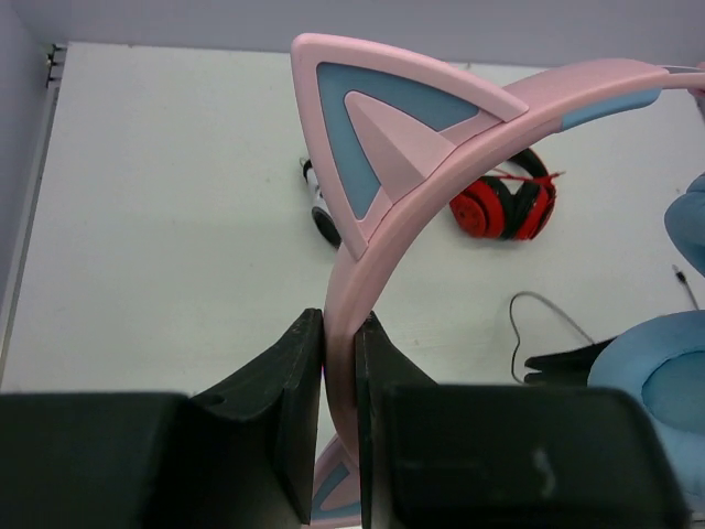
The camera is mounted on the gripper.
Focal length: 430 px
- d(point (641, 40), the table @ (540, 303)): 19.9 inches
- point (54, 19) observed depth: 24.3 inches
- 3D dist point (54, 19) to point (56, 99): 4.5 inches
- the table @ (540, 303) camera depth: 24.2 inches
- measured depth of the cat ear @ (375, 132): 4.0 inches
- camera range to point (641, 40): 28.6 inches
- farther object (point (422, 66) | point (196, 359)): point (196, 359)
- lens-to-point (362, 176) distance: 4.1 inches
